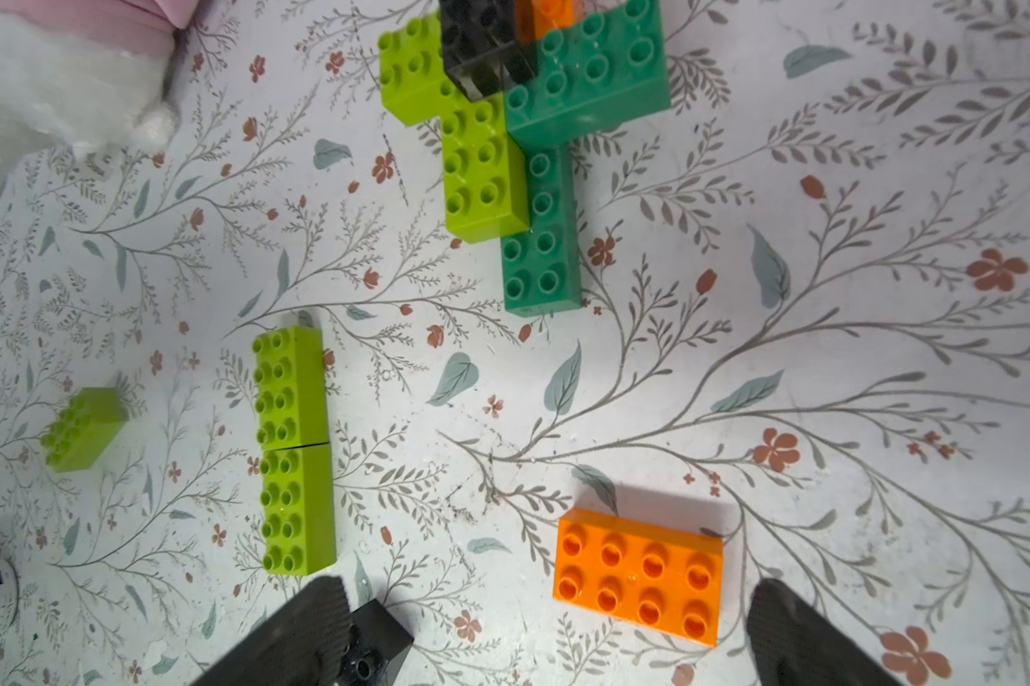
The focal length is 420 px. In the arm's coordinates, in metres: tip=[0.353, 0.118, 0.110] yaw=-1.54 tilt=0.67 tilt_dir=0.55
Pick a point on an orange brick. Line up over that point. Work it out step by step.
Orange brick: at (639, 578)
Going straight down, the gripper lands at: (628, 519)
Gap right in the picture ≈ 0.005 m
Gap up in the picture ≈ -0.019 m
Picture right, in the arm's axes = (cos(yaw), sin(yaw)) = (cos(-1.54), sin(-1.54)) = (0.031, -1.000)
Picture up, in the arm's axes = (-sin(yaw), cos(yaw)) = (1.000, 0.031)
Move = gap right × picture right + gap up × picture up = 0.005 × (0.031, -1.000) + (-0.019) × (1.000, 0.031) = (-0.019, -0.006) m
Goal = tip + move = (0.353, 0.118) + (-0.019, -0.006) = (0.334, 0.112) m
Length of the move = √((-0.019)² + (-0.006)²) = 0.01992 m
Lined up to begin with (within 0.02 m)? 0.01992 < 0.02, so yes
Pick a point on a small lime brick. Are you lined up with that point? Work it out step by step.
Small lime brick: at (81, 428)
Going straight down, the gripper lands at: (628, 519)
Gap right in the picture ≈ -0.405 m
Gap up in the picture ≈ 0.028 m
Picture right, in the arm's axes = (cos(yaw), sin(yaw)) = (cos(-1.54), sin(-1.54)) = (0.031, -1.000)
Picture up, in the arm's axes = (-sin(yaw), cos(yaw)) = (1.000, 0.031)
Move = gap right × picture right + gap up × picture up = -0.405 × (0.031, -1.000) + 0.028 × (1.000, 0.031) = (0.015, 0.406) m
Goal = tip + move = (0.353, 0.118) + (0.015, 0.406) = (0.368, 0.524) m
Length of the move = √(0.015² + 0.406²) = 0.406 m
Lined up (within 0.02 m)? 0.406 ≥ 0.02, so no
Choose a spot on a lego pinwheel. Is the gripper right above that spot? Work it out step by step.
Lego pinwheel: at (511, 127)
Going straight down, the gripper lands at: (628, 519)
Gap right in the picture ≈ -0.038 m
Gap up in the picture ≈ 0.149 m
Picture right, in the arm's axes = (cos(yaw), sin(yaw)) = (cos(-1.54), sin(-1.54)) = (0.031, -1.000)
Picture up, in the arm's axes = (-sin(yaw), cos(yaw)) = (1.000, 0.031)
Move = gap right × picture right + gap up × picture up = -0.038 × (0.031, -1.000) + 0.149 × (1.000, 0.031) = (0.148, 0.043) m
Goal = tip + move = (0.353, 0.118) + (0.148, 0.043) = (0.501, 0.161) m
Length of the move = √(0.148² + 0.043²) = 0.154 m
Lined up (within 0.02 m)? 0.154 ≥ 0.02, so no
